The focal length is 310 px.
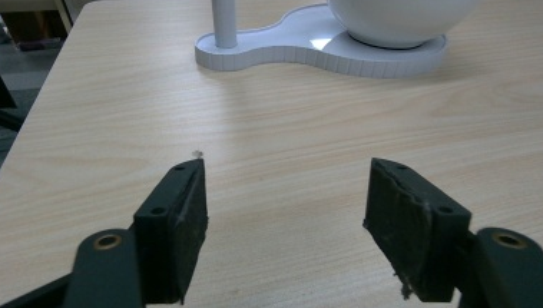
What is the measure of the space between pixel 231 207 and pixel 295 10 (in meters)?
0.28

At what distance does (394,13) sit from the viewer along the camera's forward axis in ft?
0.80

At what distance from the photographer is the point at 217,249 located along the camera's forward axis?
0.14 m

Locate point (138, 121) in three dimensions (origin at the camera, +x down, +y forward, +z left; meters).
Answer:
(-0.023, 0.212, 0.092)

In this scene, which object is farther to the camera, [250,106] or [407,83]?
[407,83]

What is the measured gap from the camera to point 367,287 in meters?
0.13

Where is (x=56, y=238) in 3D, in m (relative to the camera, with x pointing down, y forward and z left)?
(0.039, 0.139, 0.099)

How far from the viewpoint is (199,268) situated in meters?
0.14

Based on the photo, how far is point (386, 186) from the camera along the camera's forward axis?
3.59 inches

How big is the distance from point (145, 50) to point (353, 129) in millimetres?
213

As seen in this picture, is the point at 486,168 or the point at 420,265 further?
the point at 486,168

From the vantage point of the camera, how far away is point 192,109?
22.7 centimetres

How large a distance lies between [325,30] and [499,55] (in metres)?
0.20

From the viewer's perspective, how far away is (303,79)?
0.27 meters

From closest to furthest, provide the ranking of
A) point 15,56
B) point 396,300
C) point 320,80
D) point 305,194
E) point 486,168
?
1. point 396,300
2. point 305,194
3. point 486,168
4. point 320,80
5. point 15,56

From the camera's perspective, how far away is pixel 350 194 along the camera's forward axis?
175mm

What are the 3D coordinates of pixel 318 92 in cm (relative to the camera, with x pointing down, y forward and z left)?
(-5.1, 25.8, -3.9)

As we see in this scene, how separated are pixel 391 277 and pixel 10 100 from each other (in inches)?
52.93

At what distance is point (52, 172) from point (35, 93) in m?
1.60

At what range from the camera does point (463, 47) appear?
36.0cm

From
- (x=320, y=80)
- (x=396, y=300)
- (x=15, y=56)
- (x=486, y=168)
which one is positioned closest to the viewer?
(x=396, y=300)

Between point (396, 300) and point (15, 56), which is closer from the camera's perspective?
point (396, 300)

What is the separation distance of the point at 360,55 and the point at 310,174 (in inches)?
5.96
